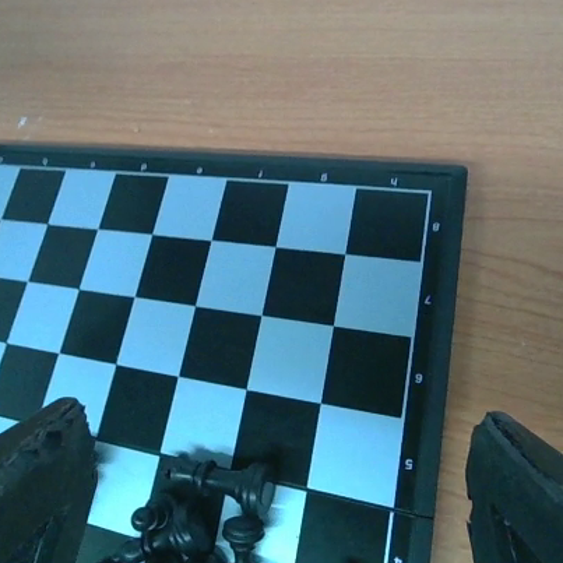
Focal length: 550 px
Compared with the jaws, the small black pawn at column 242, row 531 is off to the left.
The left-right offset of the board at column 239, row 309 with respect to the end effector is 20 millimeters to the left.
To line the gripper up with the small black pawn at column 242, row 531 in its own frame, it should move 15 millimeters to the left and 109 millimeters down.
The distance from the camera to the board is 240 millimeters.
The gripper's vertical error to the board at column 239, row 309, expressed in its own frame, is 64 millimeters down.
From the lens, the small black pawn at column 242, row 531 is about 195 millimeters away.
